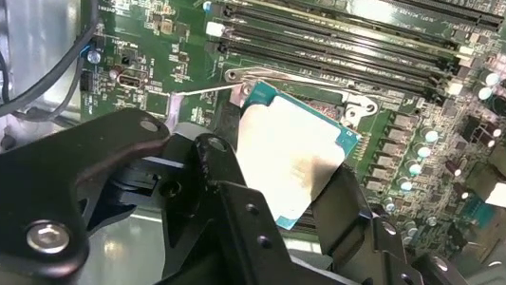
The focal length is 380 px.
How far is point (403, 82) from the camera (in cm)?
24.2
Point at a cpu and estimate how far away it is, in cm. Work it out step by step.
Pixel: (292, 155)
Opposite edges: (240, 119), (325, 185)
Span in pixels = sqrt((325 - 240)^2 + (185 - 119)^2) = 108 px
Physical span: about 4.3 cm
Depth = focal length * physical span / span in pixels = 380 * 4.3 / 108 = 15.1 cm
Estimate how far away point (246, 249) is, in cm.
7.4
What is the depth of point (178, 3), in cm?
22.2
